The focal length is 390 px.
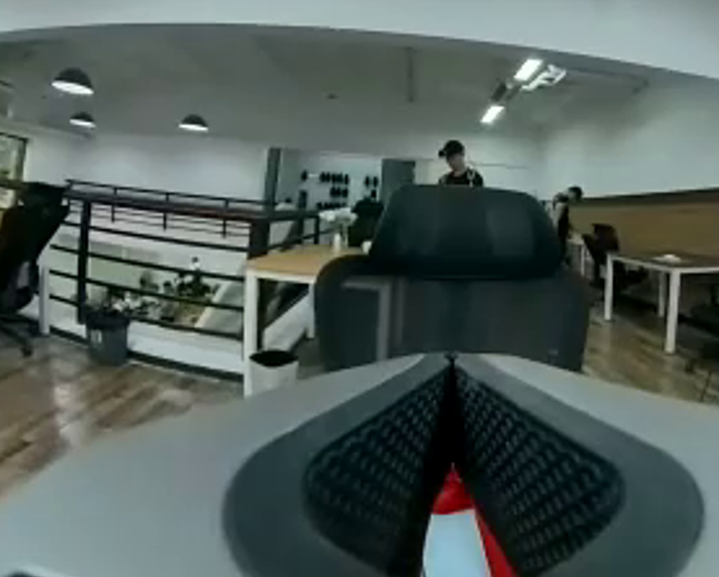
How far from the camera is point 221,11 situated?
2.072 meters

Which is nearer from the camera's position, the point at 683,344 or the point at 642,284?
the point at 683,344

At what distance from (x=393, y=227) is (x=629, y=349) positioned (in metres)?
3.106

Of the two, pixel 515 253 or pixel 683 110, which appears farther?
pixel 683 110

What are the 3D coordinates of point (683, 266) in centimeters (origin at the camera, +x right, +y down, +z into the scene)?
(251.9, -1.4, 247.9)

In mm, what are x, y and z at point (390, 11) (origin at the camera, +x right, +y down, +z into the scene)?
(115, -1607, 1932)

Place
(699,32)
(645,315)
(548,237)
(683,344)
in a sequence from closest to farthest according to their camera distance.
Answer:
(548,237) < (699,32) < (683,344) < (645,315)

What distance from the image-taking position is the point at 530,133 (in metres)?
4.389

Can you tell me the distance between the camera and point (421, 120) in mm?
4378

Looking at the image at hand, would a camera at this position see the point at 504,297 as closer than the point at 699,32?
Yes

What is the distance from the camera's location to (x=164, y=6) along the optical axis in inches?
83.37

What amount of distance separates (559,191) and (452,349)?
464.3 centimetres

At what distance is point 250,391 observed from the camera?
219.8cm

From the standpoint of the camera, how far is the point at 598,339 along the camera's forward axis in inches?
125.18

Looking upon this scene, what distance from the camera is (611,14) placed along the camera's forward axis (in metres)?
1.715

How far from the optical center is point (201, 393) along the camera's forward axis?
2.267 metres

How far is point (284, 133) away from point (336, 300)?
4189 mm

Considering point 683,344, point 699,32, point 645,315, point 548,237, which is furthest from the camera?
point 645,315

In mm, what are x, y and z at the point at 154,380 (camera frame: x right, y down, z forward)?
(-1183, 568, 2336)

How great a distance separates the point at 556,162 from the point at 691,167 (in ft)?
6.072

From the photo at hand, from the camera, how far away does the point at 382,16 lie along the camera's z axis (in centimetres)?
194.6

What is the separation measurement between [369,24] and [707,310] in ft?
9.866

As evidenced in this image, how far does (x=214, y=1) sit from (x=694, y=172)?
4305 millimetres
